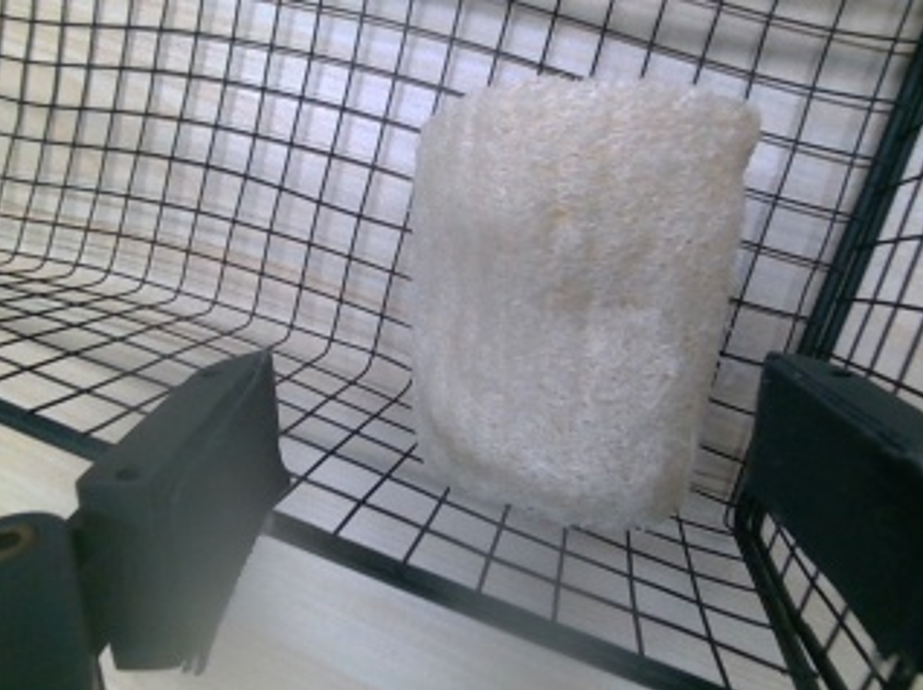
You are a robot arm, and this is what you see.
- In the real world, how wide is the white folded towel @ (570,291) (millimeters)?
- I'd estimate 61 millimeters.
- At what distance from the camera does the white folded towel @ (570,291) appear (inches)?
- The depth is 4.2 inches.
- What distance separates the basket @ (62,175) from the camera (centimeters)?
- About 20.6 centimeters.
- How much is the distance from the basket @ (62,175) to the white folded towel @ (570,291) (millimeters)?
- It's about 185 millimeters.
